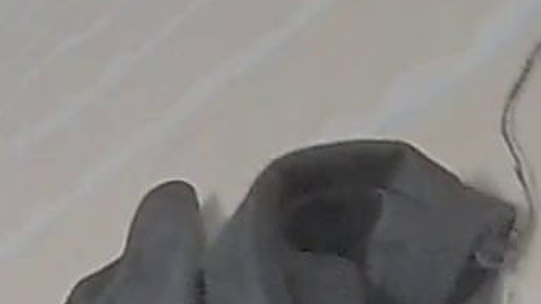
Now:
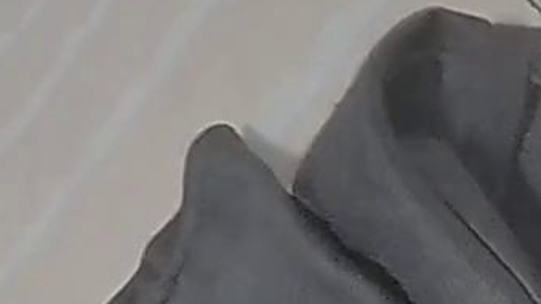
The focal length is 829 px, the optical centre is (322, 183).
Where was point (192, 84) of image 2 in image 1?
[191, 142]
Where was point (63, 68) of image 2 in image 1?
[96, 88]
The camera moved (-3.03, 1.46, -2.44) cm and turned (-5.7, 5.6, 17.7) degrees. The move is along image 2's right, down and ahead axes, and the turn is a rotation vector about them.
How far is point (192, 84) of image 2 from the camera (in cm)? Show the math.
Same point in image 1: (191, 142)
Lens distortion: small
Without the rotation = (191, 142) rotated by (5.7, -5.6, -17.7) degrees = (87, 114)
Parallax in x = 87 - 192 = -105 px
Pixels from centre = 87 - 322 = -235 px
Depth = (focal length * move right - pixels from centre * move ahead) / parallax = (829 * (-3.03) - (-235) * (-2.44)) / (-105) = (-2511.87 - 573.4) / (-105) = -3085.27 / (-105) = 29.4 cm
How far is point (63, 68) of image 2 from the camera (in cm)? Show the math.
Same point in image 1: (96, 88)
Lens distortion: too large to triangulate
Depth by eye ~ 37.8 cm
